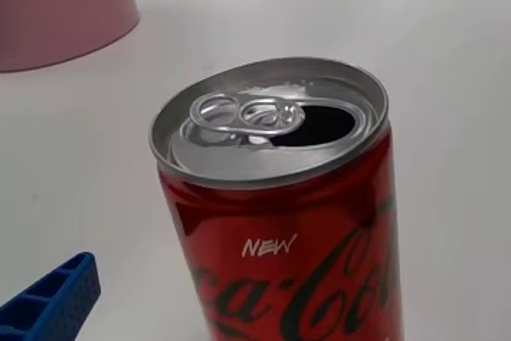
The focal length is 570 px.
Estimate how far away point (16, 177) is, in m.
0.308
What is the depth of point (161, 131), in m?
0.122
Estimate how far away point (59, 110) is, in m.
0.375
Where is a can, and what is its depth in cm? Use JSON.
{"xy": [284, 206], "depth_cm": 10.6}
